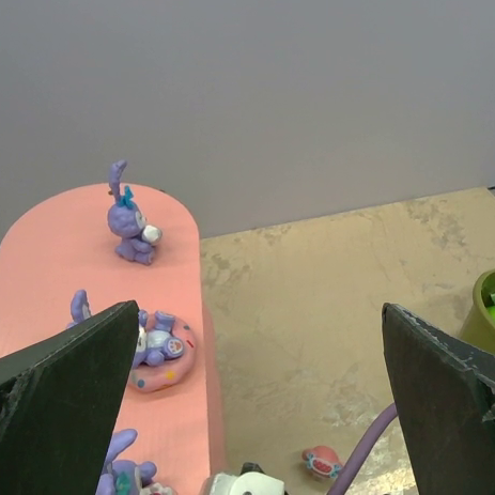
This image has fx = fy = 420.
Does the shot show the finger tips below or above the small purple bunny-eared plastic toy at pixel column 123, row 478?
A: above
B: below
A
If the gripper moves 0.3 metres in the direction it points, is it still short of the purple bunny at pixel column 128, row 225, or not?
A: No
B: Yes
A
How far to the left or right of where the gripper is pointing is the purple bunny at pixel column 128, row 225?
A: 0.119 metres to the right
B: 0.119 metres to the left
B
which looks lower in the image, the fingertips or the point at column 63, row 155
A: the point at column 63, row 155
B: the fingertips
B
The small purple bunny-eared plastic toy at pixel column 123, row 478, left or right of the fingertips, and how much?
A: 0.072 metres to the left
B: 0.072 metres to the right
A
